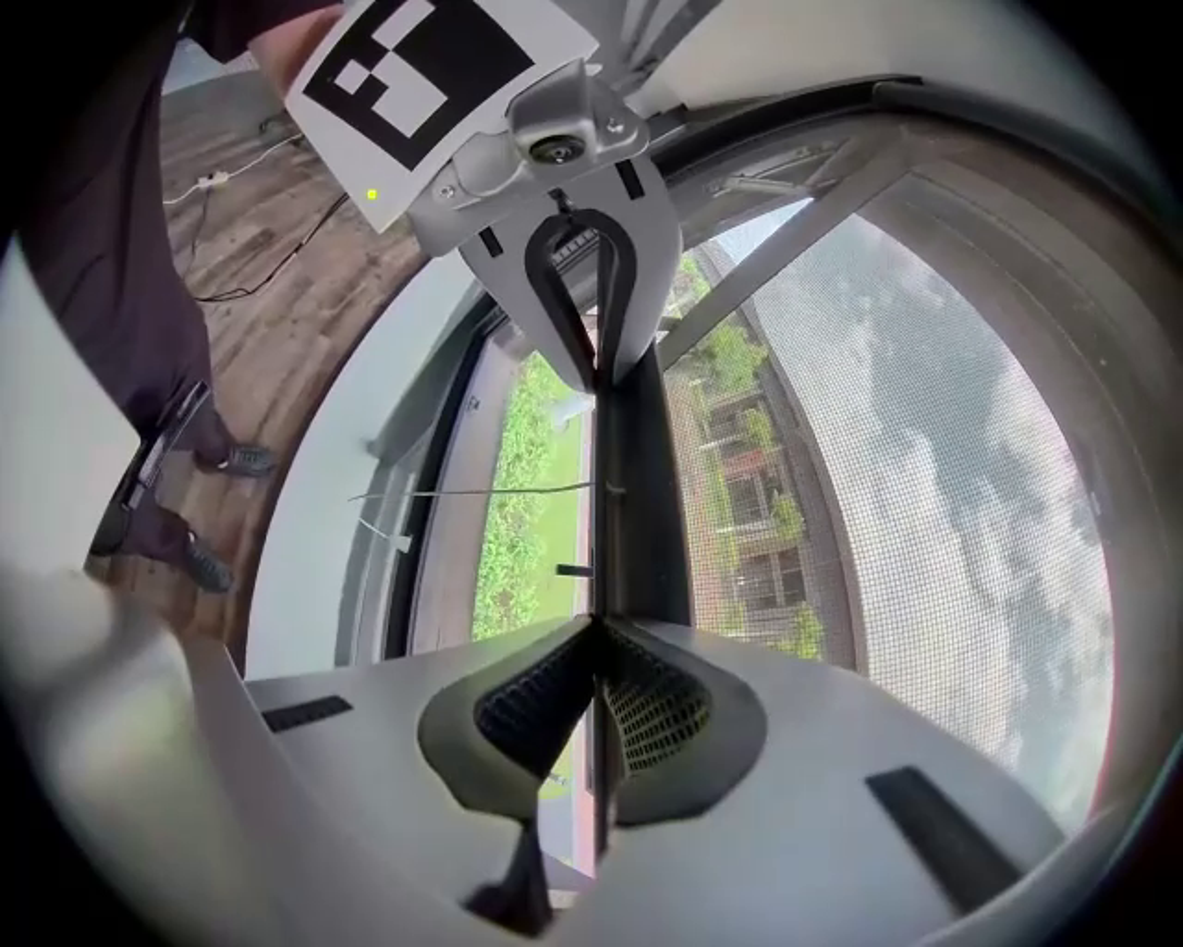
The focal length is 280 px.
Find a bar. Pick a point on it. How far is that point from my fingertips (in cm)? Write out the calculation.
Where the fingertips would meet: pixel (580, 610), depth: about 10.7 cm
Bar: pixel (644, 498), depth: about 13.5 cm
Ahead = object depth - fingertip depth = 13.5 - 10.7 = 2.8 cm
Right of the fingertips: about 3.0 cm
Down from the fingertips: about -4.3 cm
Distance = sqrt(ahead^2 + right^2 + down^2) = sqrt(2.8^2 + 3.0^2 + (-4.3)^2) = 5.9 cm
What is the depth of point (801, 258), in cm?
30.1
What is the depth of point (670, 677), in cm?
6.3
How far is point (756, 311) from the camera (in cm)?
37.1
